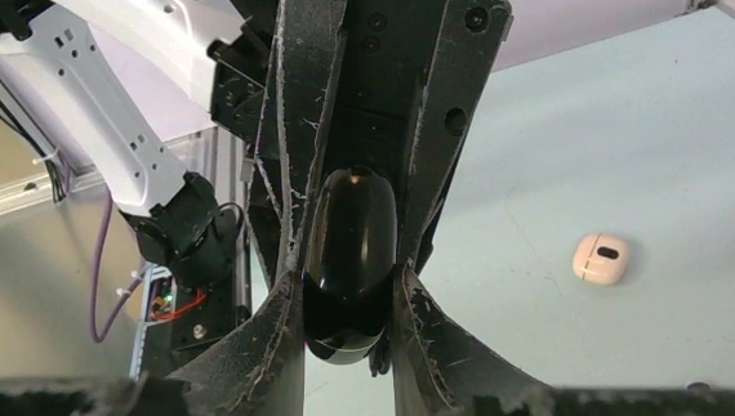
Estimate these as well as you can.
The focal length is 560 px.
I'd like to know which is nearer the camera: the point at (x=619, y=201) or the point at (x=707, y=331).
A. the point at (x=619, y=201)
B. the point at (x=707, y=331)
B

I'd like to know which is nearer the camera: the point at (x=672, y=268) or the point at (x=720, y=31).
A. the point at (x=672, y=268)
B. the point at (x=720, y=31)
A

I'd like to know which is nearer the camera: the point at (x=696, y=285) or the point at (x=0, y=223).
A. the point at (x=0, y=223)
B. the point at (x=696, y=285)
B

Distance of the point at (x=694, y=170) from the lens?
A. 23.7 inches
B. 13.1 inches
A

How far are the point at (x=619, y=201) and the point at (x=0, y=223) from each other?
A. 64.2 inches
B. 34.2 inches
B

